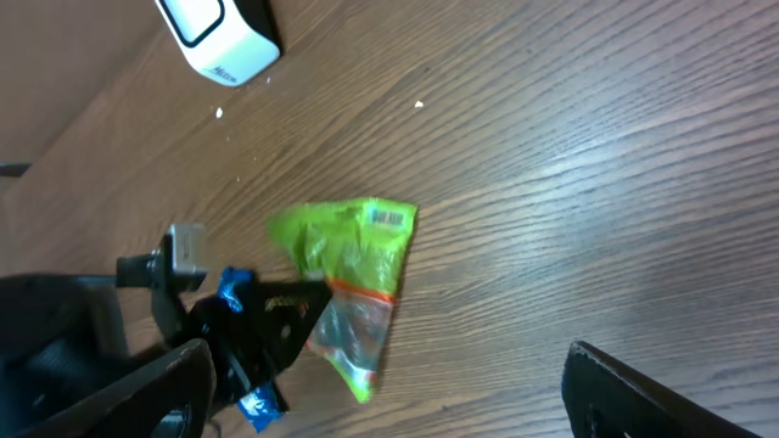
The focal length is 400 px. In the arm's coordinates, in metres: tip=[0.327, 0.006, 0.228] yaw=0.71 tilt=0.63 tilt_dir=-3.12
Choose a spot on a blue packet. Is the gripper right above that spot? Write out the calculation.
Blue packet: at (261, 406)
Where the gripper would land: (539, 250)
Gap right in the picture ≈ -0.285 m
Gap up in the picture ≈ -0.193 m
Picture right, in the arm's axes = (cos(yaw), sin(yaw)) = (cos(0.71), sin(0.71)) = (0.758, 0.652)
Picture up, in the arm's axes = (-sin(yaw), cos(yaw)) = (-0.652, 0.758)
Move = gap right × picture right + gap up × picture up = -0.285 × (0.758, 0.652) + (-0.193) × (-0.652, 0.758) = (-0.090, -0.332) m
New position = tip + move = (0.327, 0.006) + (-0.090, -0.332) = (0.237, -0.326) m
Length of the move = √((-0.090)² + (-0.332)²) = 0.344 m
Lined up (within 0.02 m)? 0.344 ≥ 0.02, so no
